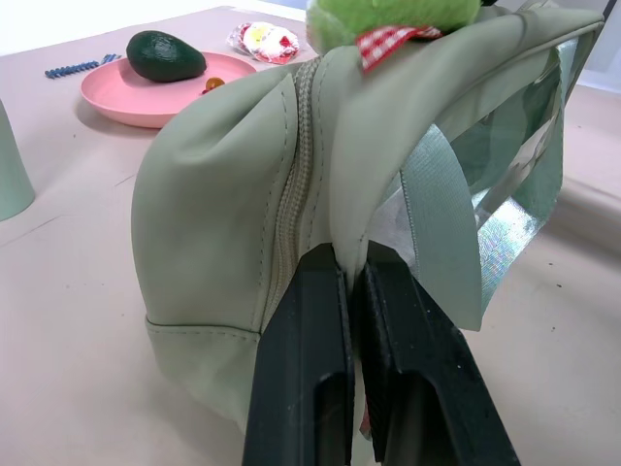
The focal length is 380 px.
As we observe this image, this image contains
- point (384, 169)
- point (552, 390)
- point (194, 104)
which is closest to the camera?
point (384, 169)

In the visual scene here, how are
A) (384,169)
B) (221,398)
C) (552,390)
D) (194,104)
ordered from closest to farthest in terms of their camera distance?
(384,169) → (194,104) → (221,398) → (552,390)

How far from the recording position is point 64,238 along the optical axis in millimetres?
266

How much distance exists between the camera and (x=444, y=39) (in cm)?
9.5

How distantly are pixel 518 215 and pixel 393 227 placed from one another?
103 millimetres

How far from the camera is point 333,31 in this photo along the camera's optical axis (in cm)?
10.5

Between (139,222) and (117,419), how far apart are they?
11.4 cm

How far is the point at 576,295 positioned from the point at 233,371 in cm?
22.5

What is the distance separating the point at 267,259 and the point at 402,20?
7.6cm

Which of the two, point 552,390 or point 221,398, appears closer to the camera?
point 221,398

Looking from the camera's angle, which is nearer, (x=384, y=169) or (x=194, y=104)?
(x=384, y=169)

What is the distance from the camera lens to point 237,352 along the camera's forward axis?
131 millimetres

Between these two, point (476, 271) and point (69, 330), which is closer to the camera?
point (476, 271)

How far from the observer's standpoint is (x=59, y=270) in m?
0.243

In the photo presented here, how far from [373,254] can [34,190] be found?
327 mm

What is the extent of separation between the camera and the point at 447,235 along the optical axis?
0.112 metres

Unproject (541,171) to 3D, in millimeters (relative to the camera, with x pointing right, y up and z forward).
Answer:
(110, 30, 181)

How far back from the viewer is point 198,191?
0.105 m

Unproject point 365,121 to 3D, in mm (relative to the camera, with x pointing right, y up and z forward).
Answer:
(12, 26, 90)

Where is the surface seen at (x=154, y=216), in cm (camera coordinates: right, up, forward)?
(-4.6, 0.5, 11.1)

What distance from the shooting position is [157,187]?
0.351ft

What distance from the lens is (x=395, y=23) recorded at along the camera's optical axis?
0.099m

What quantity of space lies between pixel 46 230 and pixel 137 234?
0.682 feet
